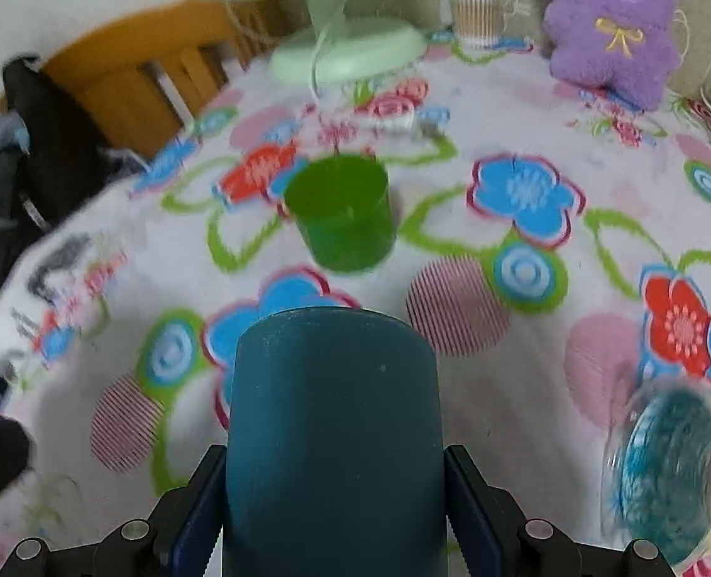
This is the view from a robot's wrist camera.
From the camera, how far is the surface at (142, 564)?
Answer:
Roughly 0.054 m from the viewpoint.
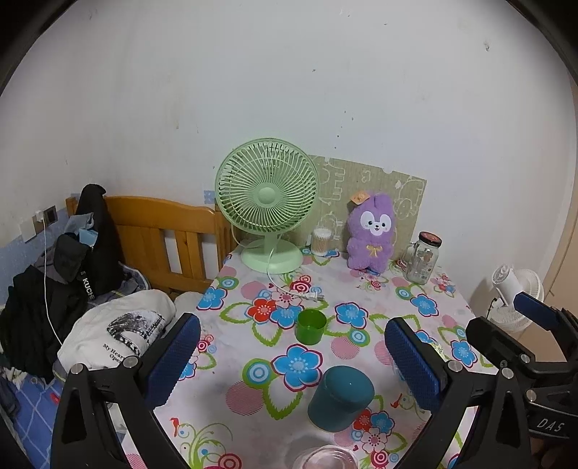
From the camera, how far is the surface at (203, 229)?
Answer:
Roughly 0.669 m from the viewpoint.
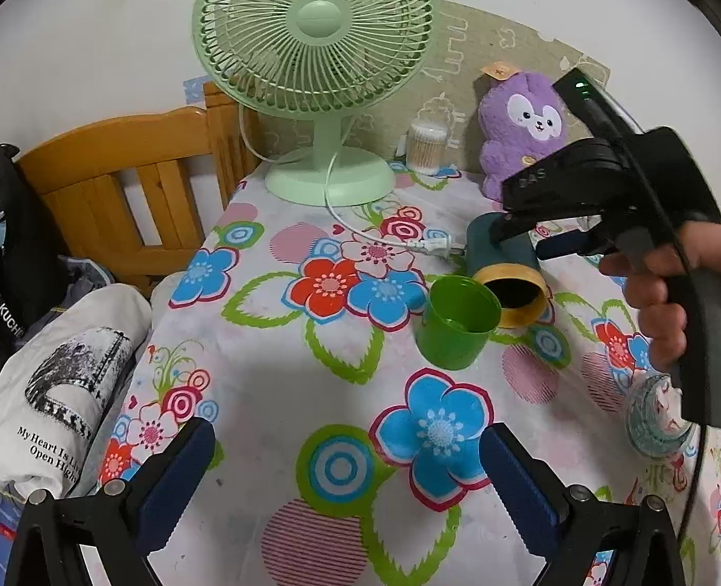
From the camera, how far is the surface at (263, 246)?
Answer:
Roughly 0.299 m from the viewpoint.
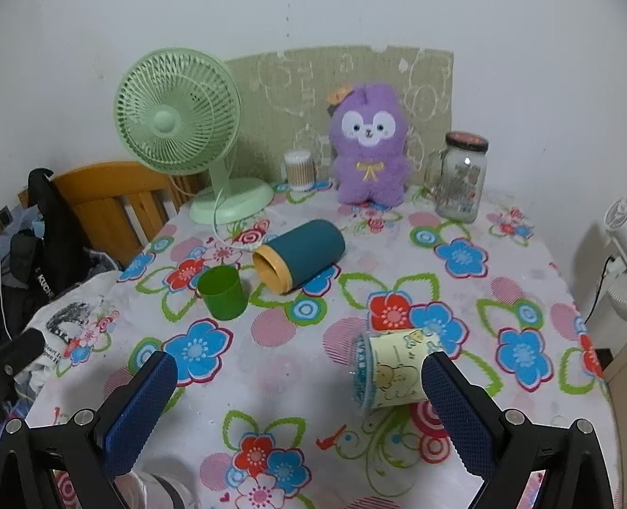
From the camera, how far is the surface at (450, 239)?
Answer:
Roughly 0.417 m from the viewpoint.
